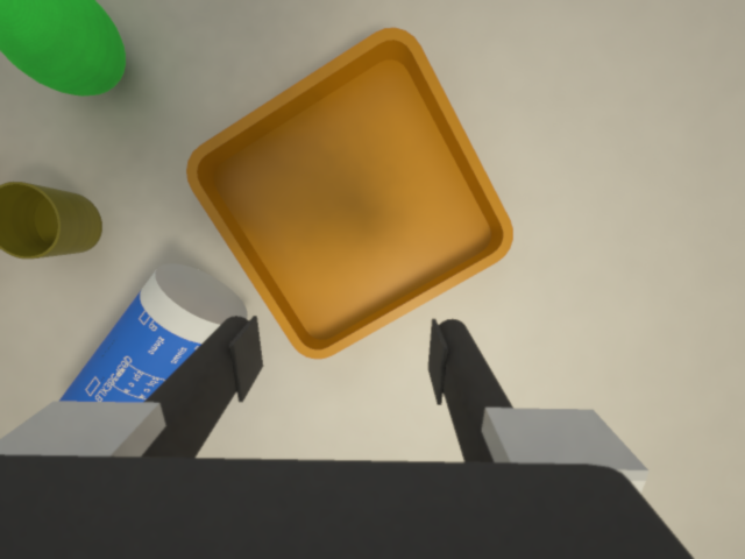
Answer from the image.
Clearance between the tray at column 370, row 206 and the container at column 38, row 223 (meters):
0.08
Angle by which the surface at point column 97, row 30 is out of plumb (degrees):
15
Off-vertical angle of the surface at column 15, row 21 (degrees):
69
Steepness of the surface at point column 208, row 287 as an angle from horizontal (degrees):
90
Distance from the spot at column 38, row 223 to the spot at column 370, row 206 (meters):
0.23
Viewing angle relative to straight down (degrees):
8
